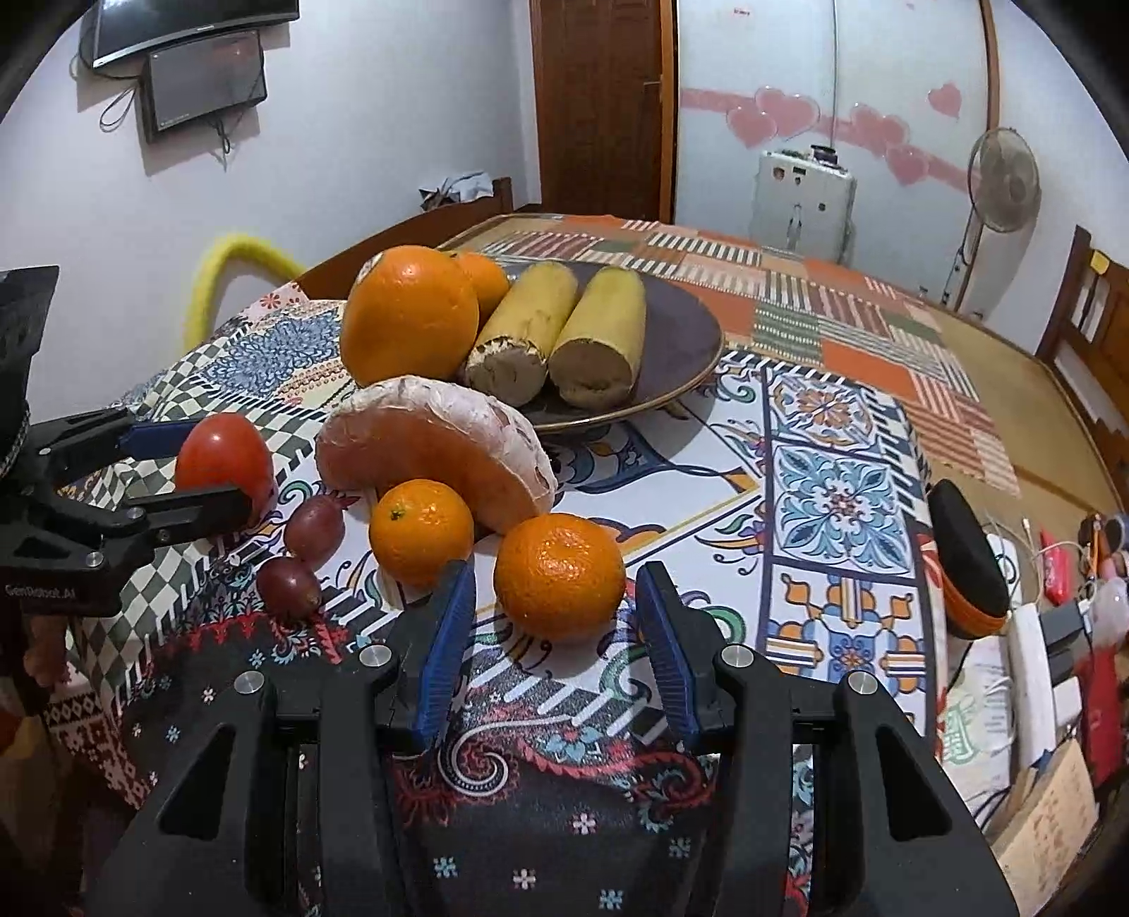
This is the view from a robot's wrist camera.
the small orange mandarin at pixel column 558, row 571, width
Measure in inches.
1.4 in

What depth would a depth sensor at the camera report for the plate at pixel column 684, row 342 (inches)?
8.4 in

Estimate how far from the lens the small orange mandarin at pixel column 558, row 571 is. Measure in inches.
4.2 in

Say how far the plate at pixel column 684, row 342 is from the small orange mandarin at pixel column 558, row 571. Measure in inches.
6.1 in

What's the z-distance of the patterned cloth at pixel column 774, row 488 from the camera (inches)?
6.4 in

